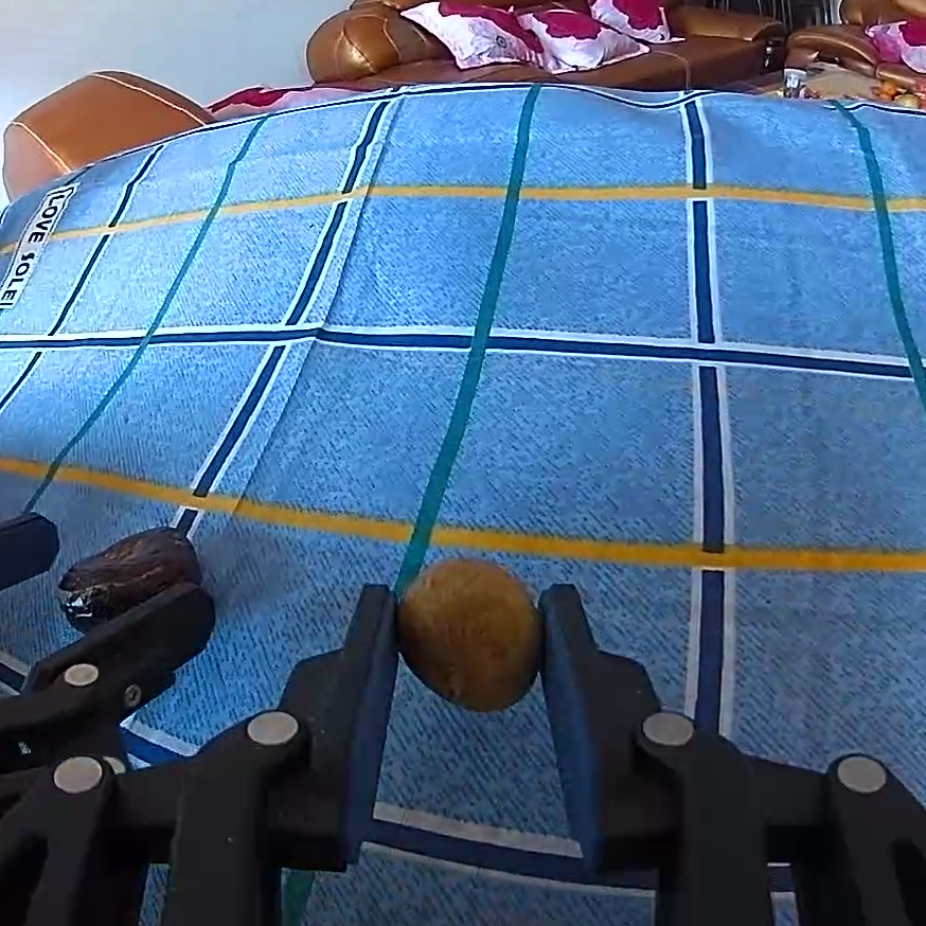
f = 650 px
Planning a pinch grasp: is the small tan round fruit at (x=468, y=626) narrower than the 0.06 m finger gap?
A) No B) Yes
B
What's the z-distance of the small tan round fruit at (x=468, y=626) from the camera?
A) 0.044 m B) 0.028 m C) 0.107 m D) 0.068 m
C
